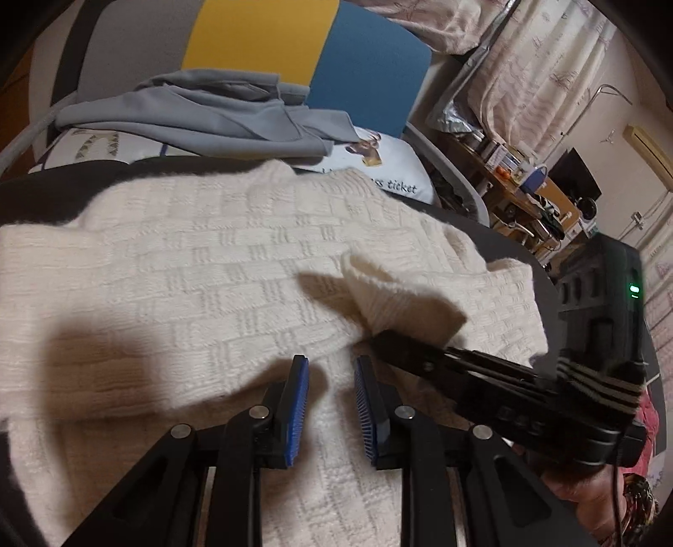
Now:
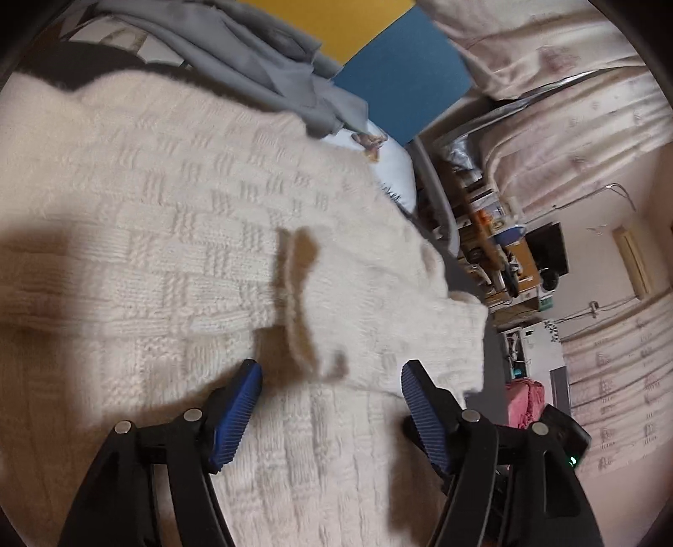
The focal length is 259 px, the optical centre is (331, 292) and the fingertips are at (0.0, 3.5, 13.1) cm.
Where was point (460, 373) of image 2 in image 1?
[518, 342]
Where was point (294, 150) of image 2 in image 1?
[288, 195]
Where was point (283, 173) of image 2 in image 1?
[284, 222]
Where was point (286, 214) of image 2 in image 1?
[298, 259]
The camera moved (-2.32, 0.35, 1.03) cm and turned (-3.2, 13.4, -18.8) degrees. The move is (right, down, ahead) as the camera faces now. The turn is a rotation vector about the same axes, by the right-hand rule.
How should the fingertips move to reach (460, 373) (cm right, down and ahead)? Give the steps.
In image 1: (518, 342)
Lens distortion: too large to triangulate
Estimated depth ~ 25.0 cm
Right of the camera ~ 14.3 cm
Down from the camera ~ 8.9 cm
Offset = (right, down, depth) - fingertips = (14.3, 8.9, 25.0) - (0.0, 3.5, 13.1) = (14.3, 5.4, 11.9) cm
Between the fingers? no
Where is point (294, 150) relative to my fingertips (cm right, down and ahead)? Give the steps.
In image 1: (288, 195)
Lens distortion: too large to triangulate
Estimated depth ~ 17.7 cm
Right of the camera ~ -2.9 cm
Down from the camera ~ -11.0 cm
Offset = (right, down, depth) - fingertips = (-2.9, -11.0, 17.7) - (0.0, 3.5, 13.1) = (-2.9, -14.5, 4.6) cm
Between the fingers? no
